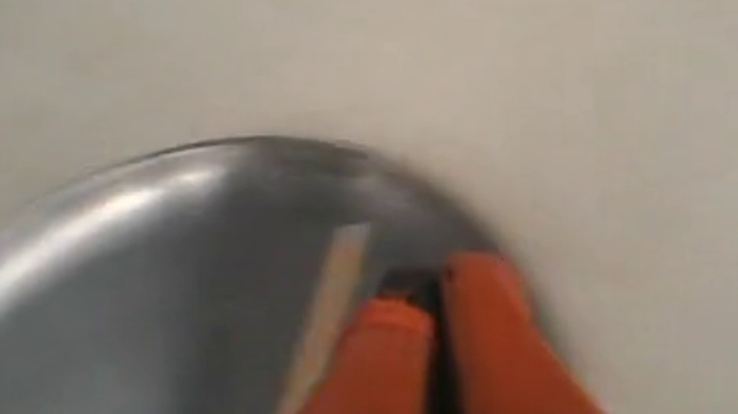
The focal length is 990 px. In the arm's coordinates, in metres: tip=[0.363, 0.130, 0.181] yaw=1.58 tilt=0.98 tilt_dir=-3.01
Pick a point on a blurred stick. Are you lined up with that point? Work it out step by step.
Blurred stick: pixel (328, 299)
Spot straight below the gripper: below the image
Error right in the image ≈ -0.070 m
Error up in the image ≈ 0.097 m
Image right, in the arm's axes = (cos(yaw), sin(yaw)) = (cos(1.58), sin(1.58)) = (-0.009, 1.000)
Image up, in the arm's axes = (-sin(yaw), cos(yaw)) = (-1.000, -0.009)
Move = error right × image right + error up × image up = -0.070 × (-0.009, 1.000) + 0.097 × (-1.000, -0.009) = (-0.096, -0.071) m
New position = tip + move = (0.363, 0.130) + (-0.096, -0.071) = (0.267, 0.059) m
Distance to move = √((-0.096)² + (-0.071)²) = 0.119 m
Lined up (within 0.02 m)? 0.119 ≥ 0.02, so no
